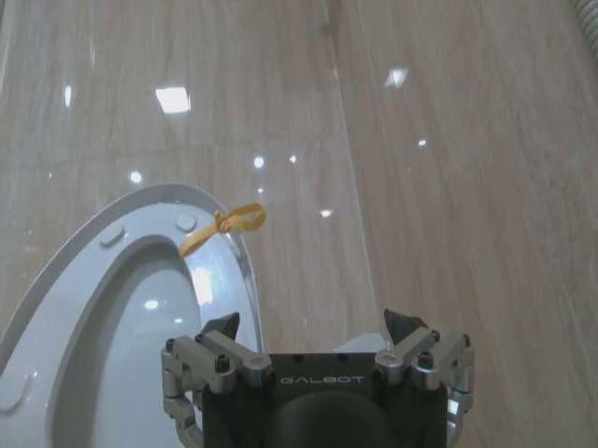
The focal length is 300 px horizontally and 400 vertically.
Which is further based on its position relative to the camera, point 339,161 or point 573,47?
point 339,161

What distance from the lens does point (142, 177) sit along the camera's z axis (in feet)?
2.54

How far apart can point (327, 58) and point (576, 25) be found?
0.79 meters

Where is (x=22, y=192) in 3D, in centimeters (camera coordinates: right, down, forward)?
(-68.5, -7.4, 73.5)

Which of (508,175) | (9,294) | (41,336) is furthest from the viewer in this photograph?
(9,294)

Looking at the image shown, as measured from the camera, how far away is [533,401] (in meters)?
0.28

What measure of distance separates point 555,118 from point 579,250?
0.266 ft

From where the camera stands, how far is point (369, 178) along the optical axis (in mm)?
691

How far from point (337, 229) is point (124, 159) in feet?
1.88

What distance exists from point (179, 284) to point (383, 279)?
411mm

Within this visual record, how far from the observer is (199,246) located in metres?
0.53

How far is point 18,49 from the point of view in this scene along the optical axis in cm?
86.9

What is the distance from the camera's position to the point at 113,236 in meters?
0.55

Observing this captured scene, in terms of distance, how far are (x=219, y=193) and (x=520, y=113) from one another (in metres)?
0.65

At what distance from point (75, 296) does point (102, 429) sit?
16.8 cm

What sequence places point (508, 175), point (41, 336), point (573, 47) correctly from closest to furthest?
point (573, 47)
point (508, 175)
point (41, 336)

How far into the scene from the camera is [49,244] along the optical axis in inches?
27.64

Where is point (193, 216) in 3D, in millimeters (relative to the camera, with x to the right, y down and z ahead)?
(-201, -23, 563)

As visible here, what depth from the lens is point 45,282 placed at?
1.678 feet

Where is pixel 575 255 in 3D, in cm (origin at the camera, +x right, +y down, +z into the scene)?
(21.5, 1.3, 23.3)

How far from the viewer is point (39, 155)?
30.23 inches

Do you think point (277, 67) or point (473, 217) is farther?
point (277, 67)

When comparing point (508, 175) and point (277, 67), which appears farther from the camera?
point (277, 67)
